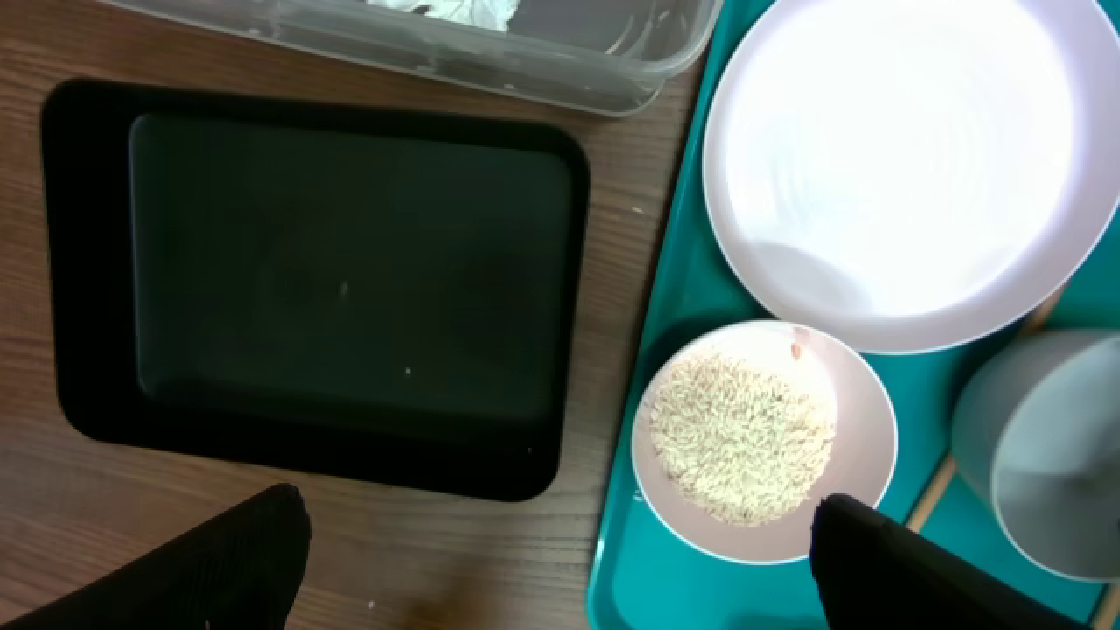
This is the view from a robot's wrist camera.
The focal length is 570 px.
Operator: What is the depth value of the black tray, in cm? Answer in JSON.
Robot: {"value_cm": 31.4}
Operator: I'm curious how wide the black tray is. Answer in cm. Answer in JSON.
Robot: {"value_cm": 26.6}
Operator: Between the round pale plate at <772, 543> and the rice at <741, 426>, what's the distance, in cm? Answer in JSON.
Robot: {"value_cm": 5.8}
